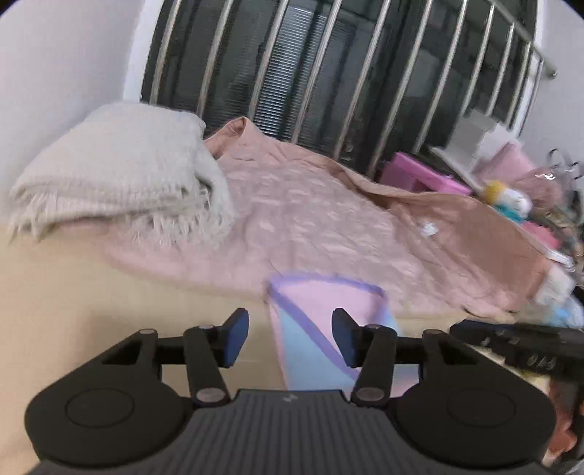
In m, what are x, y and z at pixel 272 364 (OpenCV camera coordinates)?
(-0.017, 0.101, 0.224)

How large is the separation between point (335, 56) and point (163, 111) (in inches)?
20.72

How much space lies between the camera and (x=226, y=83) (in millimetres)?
620

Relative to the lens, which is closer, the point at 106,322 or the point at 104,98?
the point at 106,322

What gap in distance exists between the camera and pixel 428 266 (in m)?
0.429

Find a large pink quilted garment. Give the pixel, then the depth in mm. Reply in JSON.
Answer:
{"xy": [329, 227], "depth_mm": 464}

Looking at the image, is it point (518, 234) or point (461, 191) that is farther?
point (461, 191)

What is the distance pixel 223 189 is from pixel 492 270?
1.666 ft

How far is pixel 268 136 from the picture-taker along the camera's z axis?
736mm

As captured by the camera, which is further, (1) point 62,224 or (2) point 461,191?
(2) point 461,191

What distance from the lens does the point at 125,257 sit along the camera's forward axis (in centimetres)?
26.9

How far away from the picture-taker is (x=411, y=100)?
2.308 feet

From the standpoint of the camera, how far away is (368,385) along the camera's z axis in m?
0.062

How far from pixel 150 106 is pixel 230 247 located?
325 mm

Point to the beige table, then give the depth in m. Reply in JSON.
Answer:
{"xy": [110, 311], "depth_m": 0.213}

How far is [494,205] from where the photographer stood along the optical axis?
47.5cm

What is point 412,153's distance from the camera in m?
0.777

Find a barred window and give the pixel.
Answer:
(329, 73)

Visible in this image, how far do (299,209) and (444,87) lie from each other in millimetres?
686

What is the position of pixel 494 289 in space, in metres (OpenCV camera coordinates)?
(0.388, 0.079, 0.412)

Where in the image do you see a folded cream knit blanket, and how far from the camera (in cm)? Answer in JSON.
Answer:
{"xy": [120, 172], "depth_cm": 28.2}
